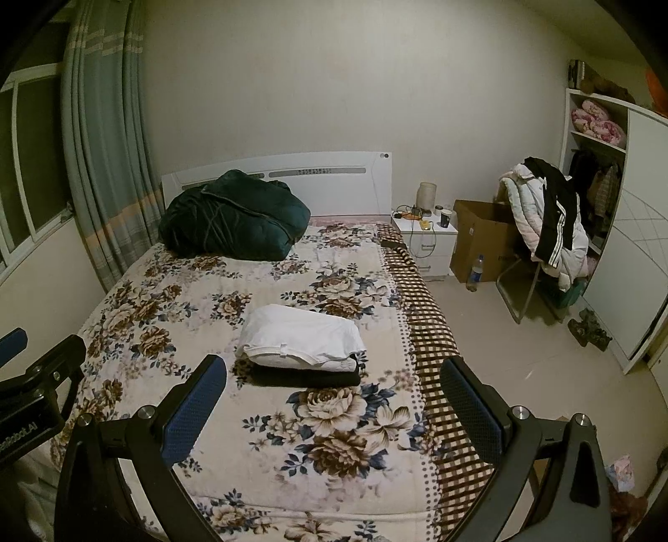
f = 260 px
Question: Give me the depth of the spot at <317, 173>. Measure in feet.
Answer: roughly 5.3ft

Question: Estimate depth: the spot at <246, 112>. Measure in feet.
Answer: roughly 4.5ft

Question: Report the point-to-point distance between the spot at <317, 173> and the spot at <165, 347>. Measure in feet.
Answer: roughly 4.6ft

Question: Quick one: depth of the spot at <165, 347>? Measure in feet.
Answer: roughly 2.6ft

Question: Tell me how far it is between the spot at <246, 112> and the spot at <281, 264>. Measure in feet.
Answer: roughly 3.7ft

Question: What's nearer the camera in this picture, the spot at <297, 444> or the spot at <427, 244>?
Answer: the spot at <297, 444>

